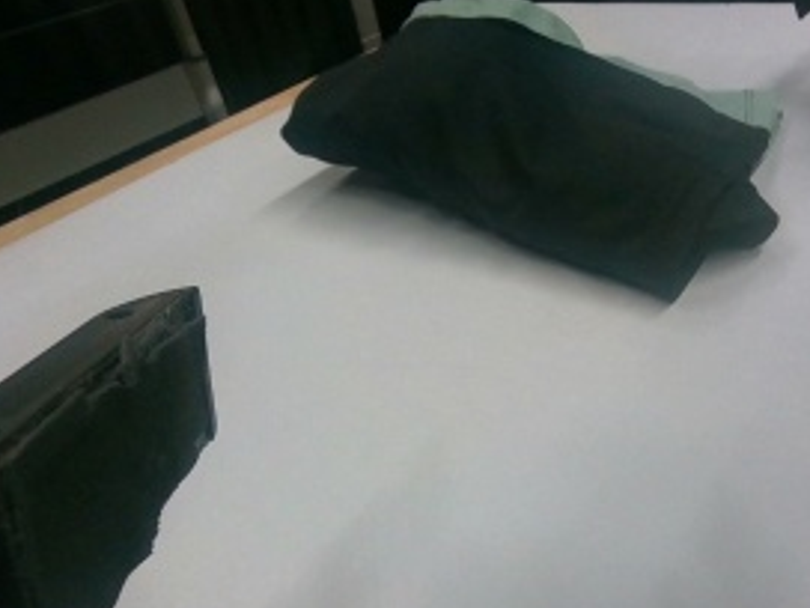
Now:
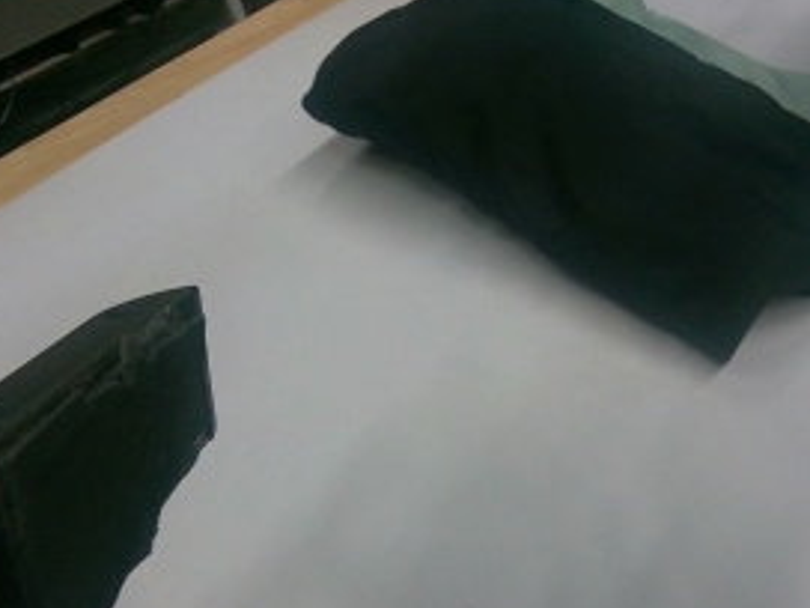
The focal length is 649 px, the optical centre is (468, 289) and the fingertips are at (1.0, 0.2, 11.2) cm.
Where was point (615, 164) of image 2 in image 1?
[558, 140]
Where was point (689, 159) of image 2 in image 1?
[624, 133]
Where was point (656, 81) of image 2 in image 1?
[593, 84]
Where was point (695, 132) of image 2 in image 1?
[629, 116]
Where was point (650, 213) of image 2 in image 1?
[590, 172]
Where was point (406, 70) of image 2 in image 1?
[371, 87]
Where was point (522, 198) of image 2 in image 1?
[477, 178]
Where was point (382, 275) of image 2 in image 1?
[354, 269]
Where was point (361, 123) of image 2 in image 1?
[334, 142]
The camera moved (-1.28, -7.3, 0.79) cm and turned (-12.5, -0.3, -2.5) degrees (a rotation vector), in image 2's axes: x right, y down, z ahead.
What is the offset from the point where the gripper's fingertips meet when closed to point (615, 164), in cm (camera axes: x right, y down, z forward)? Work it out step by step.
Match in image 1: (558, 140)
Lens distortion: small
Corrected for the turn = (558, 140) rotated by (12.5, 0.3, 2.5) degrees = (579, -15)
Disparity in y = -15 - 164 = -179 px
Pixels from centre = -15 - 289 = -304 px
Depth = (focal length * move down - pixels from centre * move ahead) / disparity = (649 * (-7.3) - (-304) * 0.79) / (-179) = (-4737.7 - (-240.16)) / (-179) = -4497.54 / (-179) = 25.1 cm
Right of the camera = (x - centre x) * depth / focal length = (615 - 468) * 25.1 / 649 = 5.7 cm
Down from the camera = (y - centre y) * depth / focal length = (164 - 289) * 25.1 / 649 = -4.8 cm
Offset = (right, down, depth) - fingertips = (5.7, -4.8, 25.1) - (1.0, 0.2, 11.2) = (4.7, -5.0, 13.9) cm
Between the fingers? no
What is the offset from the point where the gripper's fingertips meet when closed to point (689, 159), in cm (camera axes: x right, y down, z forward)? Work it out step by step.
Match in image 1: (624, 133)
Lens distortion: small
Corrected for the turn = (624, 133) rotated by (12.5, 0.3, 2.5) degrees = (651, -20)
Disparity in y = -20 - 159 = -179 px
Pixels from centre = -20 - 289 = -309 px
Depth = (focal length * move down - pixels from centre * move ahead) / disparity = (649 * (-7.3) - (-309) * 0.79) / (-179) = (-4737.7 - (-244.11)) / (-179) = -4493.59 / (-179) = 25.1 cm
Right of the camera = (x - centre x) * depth / focal length = (689 - 468) * 25.1 / 649 = 8.5 cm
Down from the camera = (y - centre y) * depth / focal length = (159 - 289) * 25.1 / 649 = -5.0 cm
Offset = (right, down, depth) - fingertips = (8.5, -5.0, 25.1) - (1.0, 0.2, 11.2) = (7.5, -5.2, 13.9) cm
Between the fingers? no
